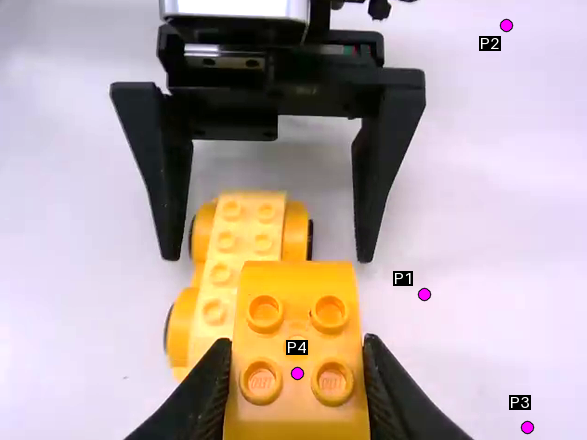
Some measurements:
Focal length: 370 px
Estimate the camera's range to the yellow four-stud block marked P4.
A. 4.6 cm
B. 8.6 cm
B.
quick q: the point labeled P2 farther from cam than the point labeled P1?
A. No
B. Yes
B.
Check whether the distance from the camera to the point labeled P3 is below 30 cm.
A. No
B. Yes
B.
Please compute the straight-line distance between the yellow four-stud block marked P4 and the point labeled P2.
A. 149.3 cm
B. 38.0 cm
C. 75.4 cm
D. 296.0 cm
B.
